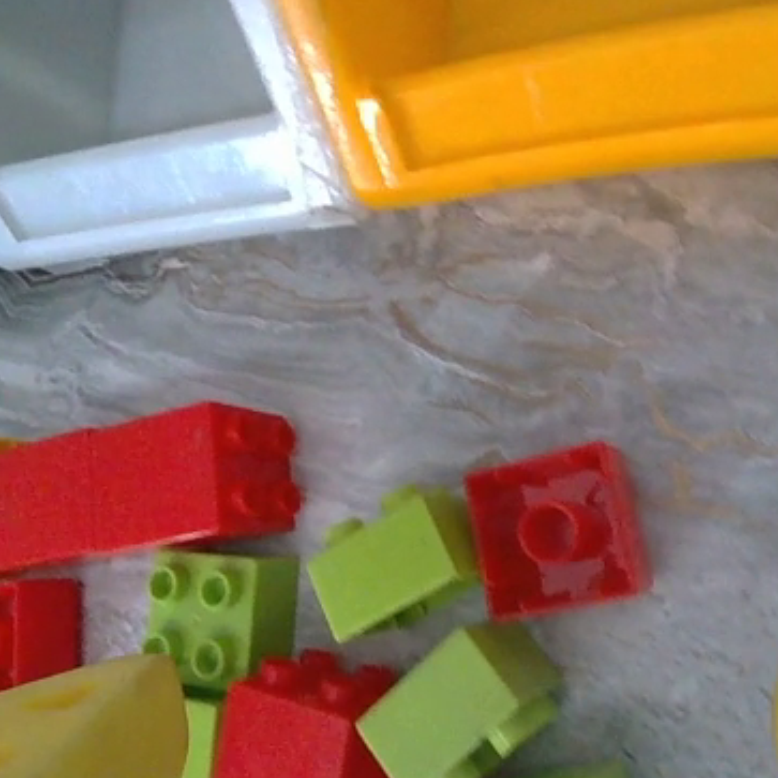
Gripper needs to line up with the orange-yellow bin at <592, 61>. Right or left?
Right

Which way do you shift the gripper sideways to narrow the gap between it and the white bin at <73, 95>?
Left

Given the location of the orange-yellow bin at <592, 61>, what camera-frame translation (left/right, up/down, forward/back) would bring the lime green brick at <479, 695> to it?
Right by 22 millimeters, up by 124 millimeters, back by 1 millimeter

Seen from the camera, does the orange-yellow bin at <592, 61> have to move closer or farther to get over to the white bin at <73, 95>?
Farther

